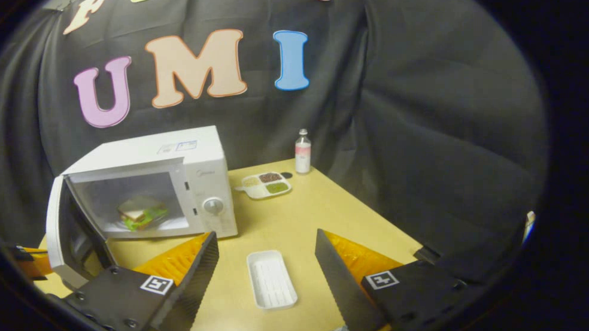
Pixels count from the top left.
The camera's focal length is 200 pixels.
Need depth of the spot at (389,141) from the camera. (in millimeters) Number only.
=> 855
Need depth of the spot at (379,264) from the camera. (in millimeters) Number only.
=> 91
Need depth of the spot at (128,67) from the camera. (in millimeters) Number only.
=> 403
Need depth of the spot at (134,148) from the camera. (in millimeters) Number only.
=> 369
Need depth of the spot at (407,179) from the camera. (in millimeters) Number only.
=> 819
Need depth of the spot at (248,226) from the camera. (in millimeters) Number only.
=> 489
